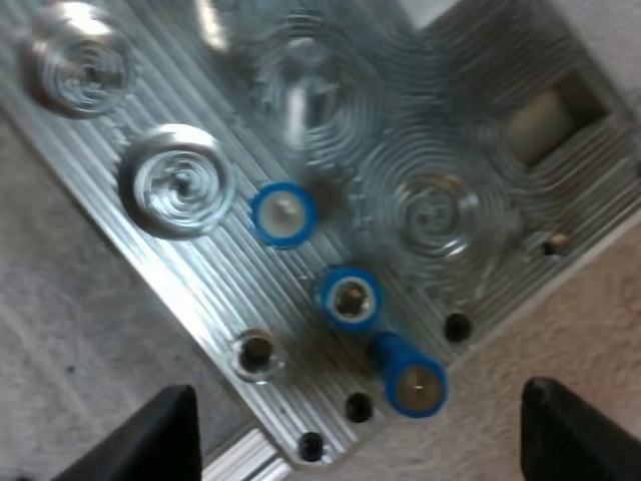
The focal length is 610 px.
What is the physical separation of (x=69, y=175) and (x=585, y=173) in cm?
18.7

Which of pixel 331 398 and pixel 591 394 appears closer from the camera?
pixel 331 398

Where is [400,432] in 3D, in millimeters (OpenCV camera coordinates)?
(33, 83, 279)

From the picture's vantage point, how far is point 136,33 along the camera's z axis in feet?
0.713

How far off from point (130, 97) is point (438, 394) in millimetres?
147

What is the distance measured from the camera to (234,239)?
0.720 feet

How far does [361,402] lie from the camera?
221 millimetres

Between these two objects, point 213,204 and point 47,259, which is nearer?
point 213,204

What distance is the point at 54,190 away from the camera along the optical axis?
0.874 feet

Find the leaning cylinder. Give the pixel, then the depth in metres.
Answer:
(409, 379), 0.195 metres

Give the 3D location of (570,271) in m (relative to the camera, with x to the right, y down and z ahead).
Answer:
(0.091, 0.008, 0.230)

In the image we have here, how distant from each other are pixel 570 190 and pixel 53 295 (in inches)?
8.55

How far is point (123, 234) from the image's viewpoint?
0.707 feet

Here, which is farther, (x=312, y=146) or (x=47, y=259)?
(x=47, y=259)

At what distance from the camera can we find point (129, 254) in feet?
0.707

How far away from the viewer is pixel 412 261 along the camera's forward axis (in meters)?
0.223

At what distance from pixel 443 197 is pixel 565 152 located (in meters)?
0.050

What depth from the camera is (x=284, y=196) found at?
0.175 meters
